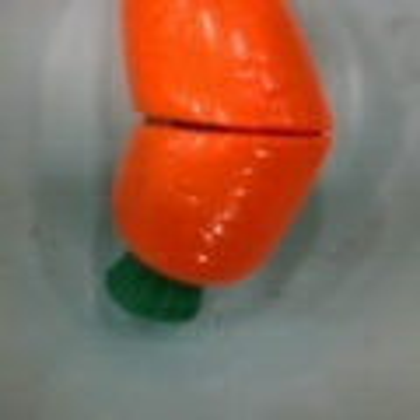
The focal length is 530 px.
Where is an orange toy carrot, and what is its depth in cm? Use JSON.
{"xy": [232, 141], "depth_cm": 8.3}
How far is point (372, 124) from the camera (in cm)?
11.9
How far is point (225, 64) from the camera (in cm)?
8.2
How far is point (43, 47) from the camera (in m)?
0.11
